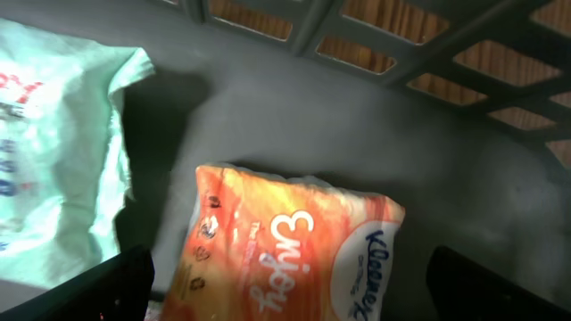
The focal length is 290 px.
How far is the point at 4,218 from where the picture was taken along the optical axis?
80 millimetres

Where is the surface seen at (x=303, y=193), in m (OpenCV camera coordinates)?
(0.005, 0.010, 0.091)

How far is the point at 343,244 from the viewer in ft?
0.301

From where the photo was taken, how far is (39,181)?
0.260ft

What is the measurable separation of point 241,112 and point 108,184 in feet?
0.168

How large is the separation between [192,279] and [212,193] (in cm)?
2.7

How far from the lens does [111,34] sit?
0.103m

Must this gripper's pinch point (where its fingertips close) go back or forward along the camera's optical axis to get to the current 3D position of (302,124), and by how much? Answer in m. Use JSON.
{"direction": "forward", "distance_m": 0.021}

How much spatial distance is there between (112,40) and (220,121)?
0.155 feet

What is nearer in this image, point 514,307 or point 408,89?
point 514,307

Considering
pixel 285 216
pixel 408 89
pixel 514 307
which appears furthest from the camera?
pixel 408 89

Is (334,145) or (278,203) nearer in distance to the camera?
(278,203)

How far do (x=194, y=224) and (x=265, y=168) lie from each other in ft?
0.118

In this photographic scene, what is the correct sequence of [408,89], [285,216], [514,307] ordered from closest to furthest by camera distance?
[514,307]
[285,216]
[408,89]

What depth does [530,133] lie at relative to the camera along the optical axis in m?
0.116

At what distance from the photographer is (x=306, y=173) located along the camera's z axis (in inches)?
4.59

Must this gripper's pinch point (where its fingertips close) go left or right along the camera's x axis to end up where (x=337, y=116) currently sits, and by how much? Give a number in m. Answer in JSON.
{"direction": "right", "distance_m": 0.021}

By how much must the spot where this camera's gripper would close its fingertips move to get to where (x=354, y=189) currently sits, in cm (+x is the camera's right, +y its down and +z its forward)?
(2.9, -2.2, 2.5)

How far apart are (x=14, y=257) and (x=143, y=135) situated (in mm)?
51

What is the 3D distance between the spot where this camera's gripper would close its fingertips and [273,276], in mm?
9

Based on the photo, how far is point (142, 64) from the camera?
8.2 cm

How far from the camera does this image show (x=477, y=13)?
0.065 m

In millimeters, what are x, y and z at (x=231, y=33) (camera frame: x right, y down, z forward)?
(-21, -47, 106)

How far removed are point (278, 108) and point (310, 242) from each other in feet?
0.175

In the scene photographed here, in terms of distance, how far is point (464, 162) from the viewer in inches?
5.05

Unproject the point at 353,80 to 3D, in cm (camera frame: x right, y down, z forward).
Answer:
(2.6, -3.2, 11.5)
